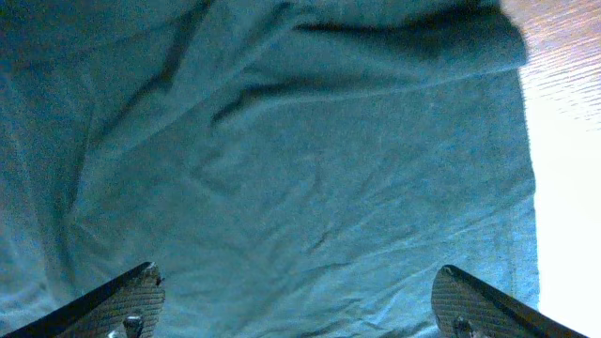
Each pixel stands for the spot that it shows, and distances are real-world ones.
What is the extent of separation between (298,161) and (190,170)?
100 mm

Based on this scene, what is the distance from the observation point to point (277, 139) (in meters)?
0.250

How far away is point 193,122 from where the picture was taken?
256mm

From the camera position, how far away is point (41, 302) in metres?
0.392

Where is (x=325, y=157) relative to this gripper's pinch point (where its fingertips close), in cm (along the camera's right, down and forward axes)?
(2.3, -4.4, 15.5)

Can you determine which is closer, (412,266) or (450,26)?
(450,26)

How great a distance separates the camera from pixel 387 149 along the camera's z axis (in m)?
0.239

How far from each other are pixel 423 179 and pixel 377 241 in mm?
71

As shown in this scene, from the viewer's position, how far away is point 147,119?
0.858 ft

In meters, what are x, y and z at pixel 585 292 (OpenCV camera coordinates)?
(0.249, 0.108, 0.262)

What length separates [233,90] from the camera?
24.0 cm

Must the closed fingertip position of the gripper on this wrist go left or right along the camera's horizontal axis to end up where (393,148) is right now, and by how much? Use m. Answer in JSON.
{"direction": "right", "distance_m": 0.075}

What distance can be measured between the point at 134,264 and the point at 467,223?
339 mm

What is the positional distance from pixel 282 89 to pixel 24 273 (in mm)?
403

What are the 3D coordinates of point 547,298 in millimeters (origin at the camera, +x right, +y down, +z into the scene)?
(224, 117, 271)

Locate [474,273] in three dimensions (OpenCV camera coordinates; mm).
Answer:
(160, 95, 273)

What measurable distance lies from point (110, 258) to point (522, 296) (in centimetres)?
42.0

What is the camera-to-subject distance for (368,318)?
31.5cm

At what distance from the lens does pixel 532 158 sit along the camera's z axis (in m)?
0.224

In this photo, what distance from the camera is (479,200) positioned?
24.4 cm

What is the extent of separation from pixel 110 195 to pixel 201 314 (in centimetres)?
16.9

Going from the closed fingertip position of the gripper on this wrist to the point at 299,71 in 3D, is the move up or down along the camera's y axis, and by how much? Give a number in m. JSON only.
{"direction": "up", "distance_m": 0.106}

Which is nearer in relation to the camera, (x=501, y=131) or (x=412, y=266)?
(x=501, y=131)

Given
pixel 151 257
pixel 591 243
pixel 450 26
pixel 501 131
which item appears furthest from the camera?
pixel 151 257

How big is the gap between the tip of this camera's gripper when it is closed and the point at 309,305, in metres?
0.251

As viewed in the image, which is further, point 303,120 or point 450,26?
point 303,120

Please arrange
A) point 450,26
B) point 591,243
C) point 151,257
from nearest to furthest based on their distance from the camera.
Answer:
point 450,26 < point 591,243 < point 151,257
